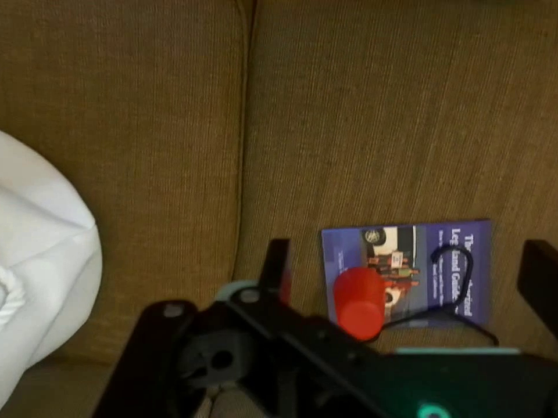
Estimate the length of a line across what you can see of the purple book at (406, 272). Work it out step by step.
Physical size: about 13.5 cm
Edge pixels: (406, 225), (406, 316)
Size in the image = 316 - 225 = 91 px
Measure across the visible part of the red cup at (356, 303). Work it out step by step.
Physical size: about 6.4 cm
Edge pixels: (335, 303), (383, 303)
Size in the image = 383 - 335 = 48 px
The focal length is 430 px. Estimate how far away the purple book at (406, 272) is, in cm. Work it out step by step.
Distance = focal length * physical size / size in the image = 430 * 13.5 / 91 = 63.8 cm
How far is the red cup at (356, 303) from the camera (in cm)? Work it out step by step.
Distance = focal length * physical size / size in the image = 430 * 6.4 / 48 = 57.3 cm
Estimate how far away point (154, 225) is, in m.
0.615
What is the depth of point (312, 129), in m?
0.567
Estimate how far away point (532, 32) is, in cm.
52.5
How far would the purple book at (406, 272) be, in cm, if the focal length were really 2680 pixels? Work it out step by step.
Distance = focal length * physical size / size in the image = 2680 * 13.5 / 91 = 397.6 cm
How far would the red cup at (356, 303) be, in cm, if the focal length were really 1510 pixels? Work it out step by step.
Distance = focal length * physical size / size in the image = 1510 * 6.4 / 48 = 201.3 cm
